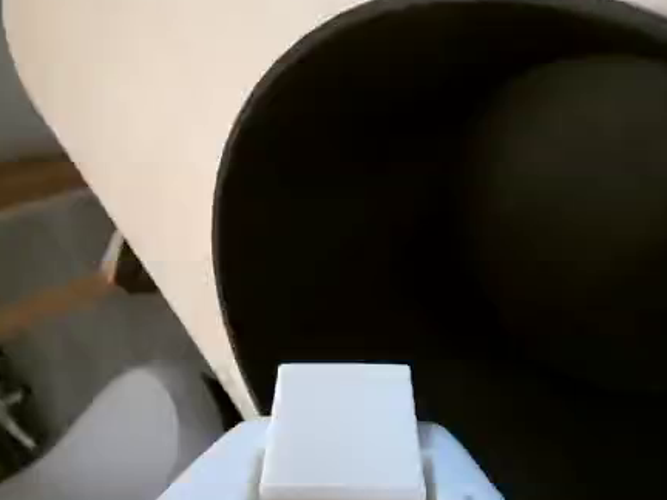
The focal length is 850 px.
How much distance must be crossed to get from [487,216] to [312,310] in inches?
2.50

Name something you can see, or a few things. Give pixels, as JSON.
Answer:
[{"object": "matte black cylindrical pot", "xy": [284, 135]}]

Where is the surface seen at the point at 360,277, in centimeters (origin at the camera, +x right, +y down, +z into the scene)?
(0.7, 0.7, 22.0)

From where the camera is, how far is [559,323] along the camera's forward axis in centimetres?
23.5

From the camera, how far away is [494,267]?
0.243m

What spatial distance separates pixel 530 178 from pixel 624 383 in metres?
0.064

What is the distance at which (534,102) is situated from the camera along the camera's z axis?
0.710 feet

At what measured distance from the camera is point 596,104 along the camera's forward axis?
204 mm

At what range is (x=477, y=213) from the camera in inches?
9.48

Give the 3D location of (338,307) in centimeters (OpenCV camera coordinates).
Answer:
(0.1, 1.5, 21.4)

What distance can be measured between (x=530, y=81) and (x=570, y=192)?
3.1 centimetres

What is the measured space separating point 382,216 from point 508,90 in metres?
0.048

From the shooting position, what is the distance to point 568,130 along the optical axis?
0.213 m

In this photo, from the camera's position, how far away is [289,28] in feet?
0.948

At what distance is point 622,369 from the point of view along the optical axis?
225mm
